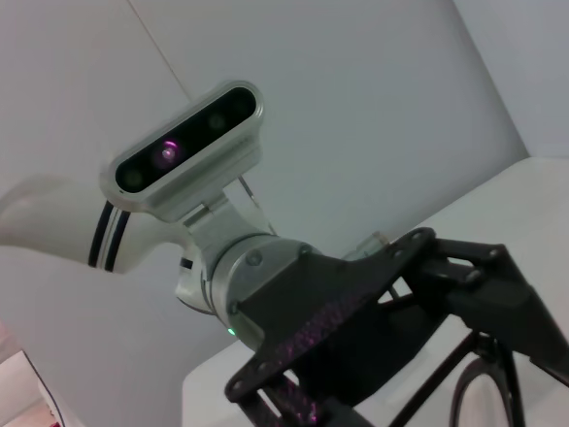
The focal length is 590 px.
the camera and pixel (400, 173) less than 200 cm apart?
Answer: yes
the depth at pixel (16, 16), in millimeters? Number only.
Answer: 657
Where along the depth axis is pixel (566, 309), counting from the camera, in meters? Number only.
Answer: 0.451
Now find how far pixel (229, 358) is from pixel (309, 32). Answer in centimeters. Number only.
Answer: 41.1
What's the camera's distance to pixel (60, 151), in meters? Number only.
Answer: 0.705
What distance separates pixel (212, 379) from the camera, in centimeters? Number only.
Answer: 70.6
